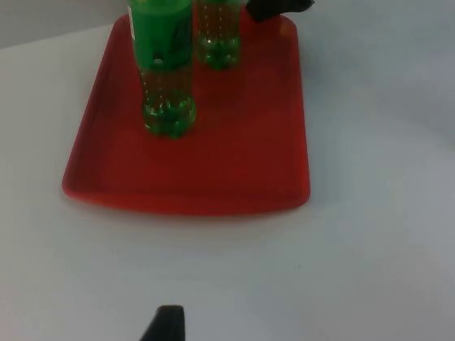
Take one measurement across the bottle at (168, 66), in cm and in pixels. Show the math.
True size ≈ 5.3 cm
Endpoints: (139, 68), (191, 66)
Size in pixels = √((191 − 139)² + (68 − 66)²) = 52 px
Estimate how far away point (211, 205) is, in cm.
48.1
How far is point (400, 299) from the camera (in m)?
0.44
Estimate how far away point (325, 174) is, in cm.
53.6
